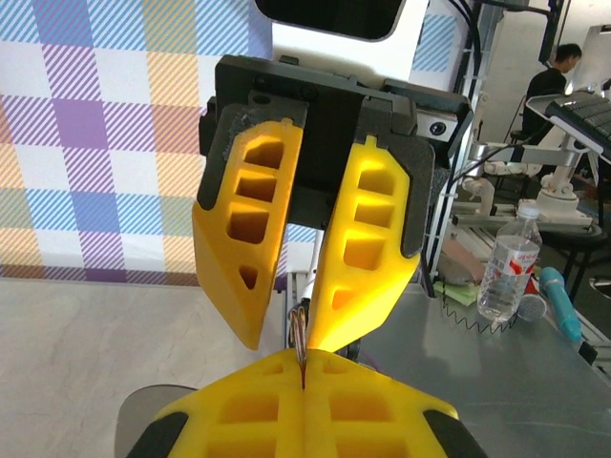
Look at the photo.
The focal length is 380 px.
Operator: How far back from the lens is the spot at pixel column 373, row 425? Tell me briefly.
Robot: Roughly 60 mm from the viewpoint.
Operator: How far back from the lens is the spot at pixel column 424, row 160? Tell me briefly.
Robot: Roughly 120 mm from the viewpoint.
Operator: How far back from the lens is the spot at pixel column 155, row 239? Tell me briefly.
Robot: Roughly 789 mm from the viewpoint.
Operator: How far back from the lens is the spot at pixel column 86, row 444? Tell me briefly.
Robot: Roughly 440 mm from the viewpoint.
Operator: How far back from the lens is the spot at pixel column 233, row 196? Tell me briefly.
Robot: Roughly 107 mm from the viewpoint.
